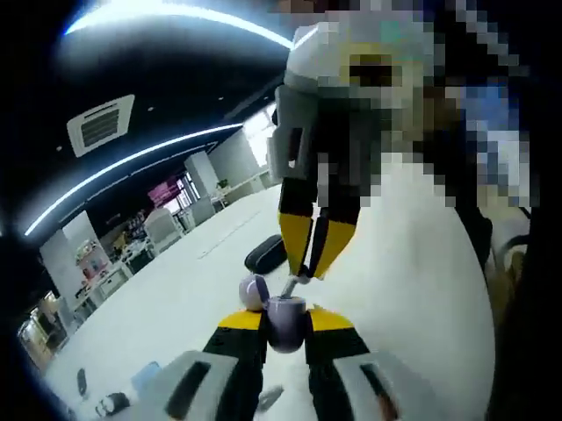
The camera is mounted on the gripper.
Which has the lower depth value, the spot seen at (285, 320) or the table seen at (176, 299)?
spot seen at (285, 320)
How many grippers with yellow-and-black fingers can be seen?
There are two grippers with yellow-and-black fingers.
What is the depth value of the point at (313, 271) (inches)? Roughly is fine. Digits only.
5
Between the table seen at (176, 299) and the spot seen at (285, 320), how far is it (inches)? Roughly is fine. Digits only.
13
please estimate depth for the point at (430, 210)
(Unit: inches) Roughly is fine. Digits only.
9
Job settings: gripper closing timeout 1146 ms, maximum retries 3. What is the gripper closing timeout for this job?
1146 ms
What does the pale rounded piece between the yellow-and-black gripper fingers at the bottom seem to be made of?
It seems to be made of smooth plastic.
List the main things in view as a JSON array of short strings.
["white table", "gripper with yellow and black fingers at the bottom", "second gripper with yellow and black fingers", "pale rounded object", "black oblong case", "light blue object", "ceiling light strips", "ceiling vent", "office chairs"]
